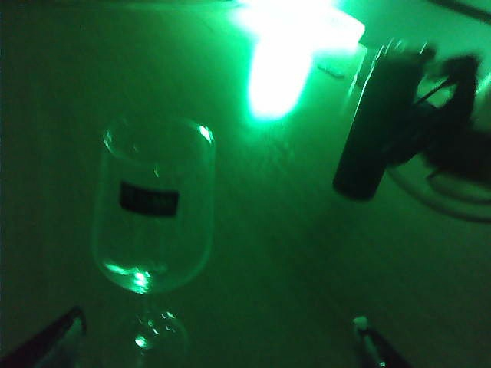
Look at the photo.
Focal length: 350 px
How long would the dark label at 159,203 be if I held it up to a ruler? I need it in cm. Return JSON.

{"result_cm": 3}

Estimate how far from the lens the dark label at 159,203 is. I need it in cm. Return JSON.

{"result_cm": 18}

